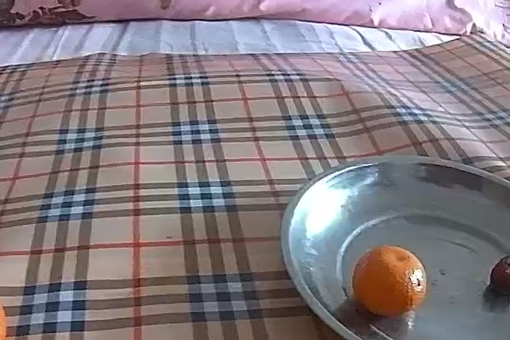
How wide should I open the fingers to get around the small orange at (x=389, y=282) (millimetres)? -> Approximately 43 millimetres.
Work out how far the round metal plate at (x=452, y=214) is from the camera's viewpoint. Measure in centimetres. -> Its depth is about 40.1 centimetres.
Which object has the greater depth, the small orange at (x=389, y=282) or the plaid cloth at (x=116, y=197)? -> The plaid cloth is further.
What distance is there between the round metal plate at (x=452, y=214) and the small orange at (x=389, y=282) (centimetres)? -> I get 12.5 centimetres.
